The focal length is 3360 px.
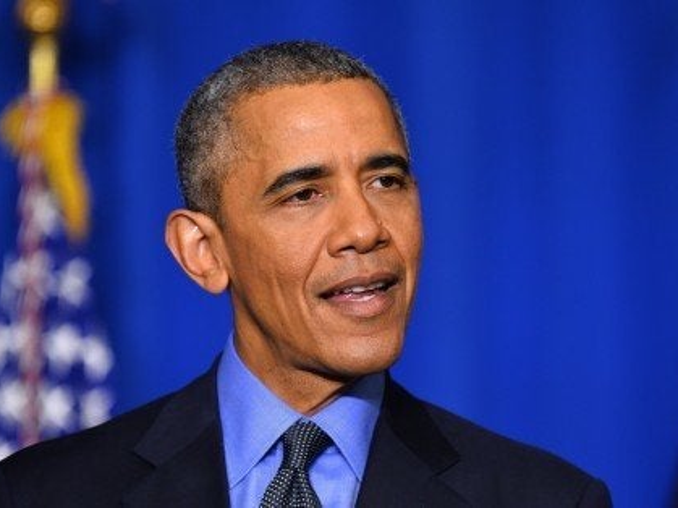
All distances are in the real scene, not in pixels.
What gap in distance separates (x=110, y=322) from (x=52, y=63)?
23.4 inches

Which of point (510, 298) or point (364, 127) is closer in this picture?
point (364, 127)

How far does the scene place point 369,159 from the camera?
3.85 m

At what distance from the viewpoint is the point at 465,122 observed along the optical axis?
24.7 feet

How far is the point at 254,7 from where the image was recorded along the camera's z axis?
7645 mm

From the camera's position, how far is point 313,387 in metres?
3.97

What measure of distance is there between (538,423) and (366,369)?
12.0ft

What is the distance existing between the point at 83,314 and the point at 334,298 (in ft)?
12.0

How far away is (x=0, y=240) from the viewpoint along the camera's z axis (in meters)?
7.51

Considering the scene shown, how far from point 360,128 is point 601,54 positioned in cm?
378

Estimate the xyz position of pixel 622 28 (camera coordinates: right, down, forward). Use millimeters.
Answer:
(641, -511, 7604)

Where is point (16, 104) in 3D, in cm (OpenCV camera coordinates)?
(-72, -33, 751)

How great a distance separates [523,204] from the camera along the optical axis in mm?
7484

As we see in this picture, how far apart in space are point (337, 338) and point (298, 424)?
160mm

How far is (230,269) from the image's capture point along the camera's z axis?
4.12 m

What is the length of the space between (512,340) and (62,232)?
1.03 m

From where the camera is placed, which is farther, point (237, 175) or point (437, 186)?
point (437, 186)

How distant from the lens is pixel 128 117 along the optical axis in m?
7.58

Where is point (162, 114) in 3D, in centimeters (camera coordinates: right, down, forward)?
(-40, -32, 760)

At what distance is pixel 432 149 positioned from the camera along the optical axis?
7.50 m
